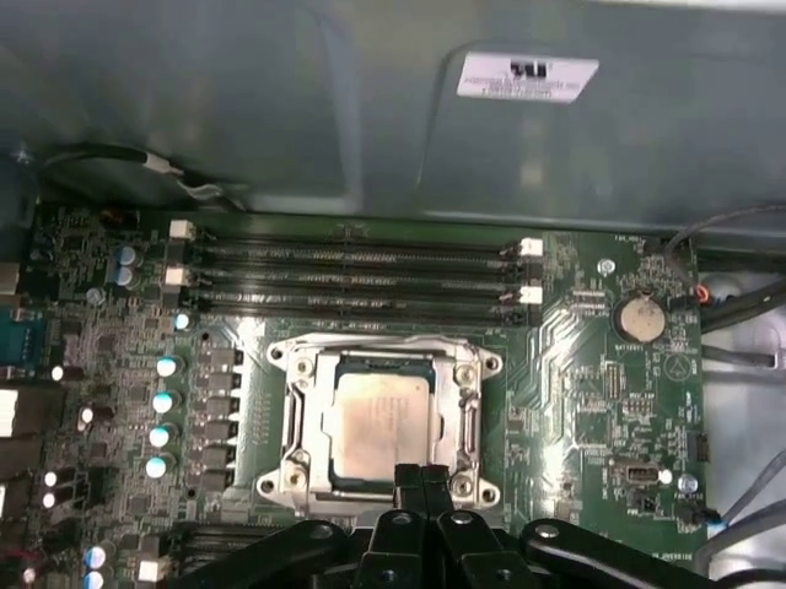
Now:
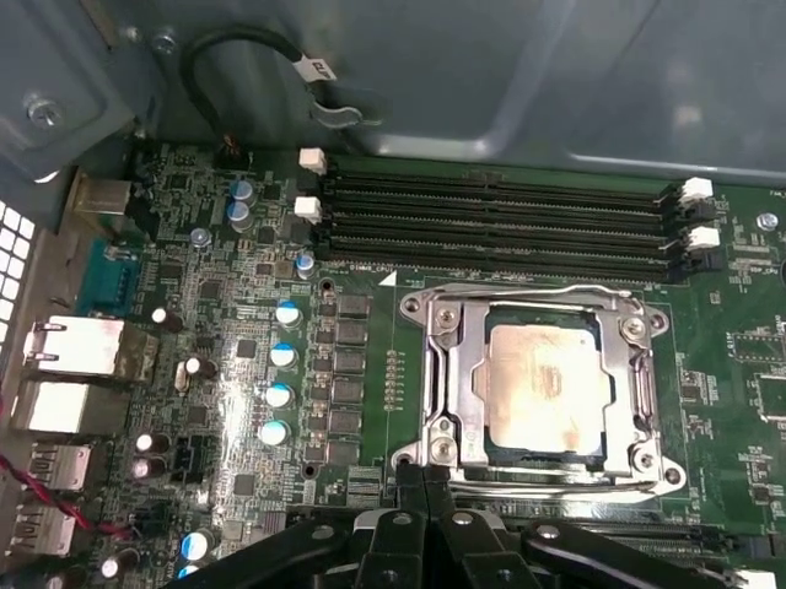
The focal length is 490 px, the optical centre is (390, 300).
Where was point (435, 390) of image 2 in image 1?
[292, 428]
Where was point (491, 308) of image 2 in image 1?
[343, 357]
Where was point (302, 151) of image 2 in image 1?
[172, 223]
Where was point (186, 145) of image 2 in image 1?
[80, 207]
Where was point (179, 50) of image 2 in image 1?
[37, 162]
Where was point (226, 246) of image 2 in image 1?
[119, 302]
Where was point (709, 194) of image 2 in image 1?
[538, 253]
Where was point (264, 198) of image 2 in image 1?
[150, 257]
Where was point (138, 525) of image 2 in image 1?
[44, 547]
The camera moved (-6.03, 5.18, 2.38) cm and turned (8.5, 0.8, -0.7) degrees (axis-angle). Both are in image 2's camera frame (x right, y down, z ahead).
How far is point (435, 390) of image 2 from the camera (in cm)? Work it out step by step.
In image 1: (292, 428)
Lens distortion: small
Corrected for the turn = (292, 428) rotated by (-8.5, -0.8, 0.7) degrees = (277, 509)
Shift in x = 277 - 435 = -158 px
Pixels from centre = 277 - 390 = -113 px
Depth = (focal length * move right - pixels from centre * move ahead) / shift = (490 * (-6.03) - (-113) * 2.38) / (-158) = (-2954.7 - (-268.94)) / (-158) = -2685.76 / (-158) = 17.0 cm
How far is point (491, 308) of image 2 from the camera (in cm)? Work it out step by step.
In image 1: (343, 357)
Lens distortion: small
Corrected for the turn = (343, 357) rotated by (-8.5, -0.8, 0.7) degrees = (333, 432)
Shift in x = 333 - 491 = -158 px
Pixels from centre = 333 - 390 = -57 px
Depth = (focal length * move right - pixels from centre * move ahead) / shift = (490 * (-6.03) - (-57) * 2.38) / (-158) = (-2954.7 - (-135.66)) / (-158) = -2819.04 / (-158) = 17.8 cm
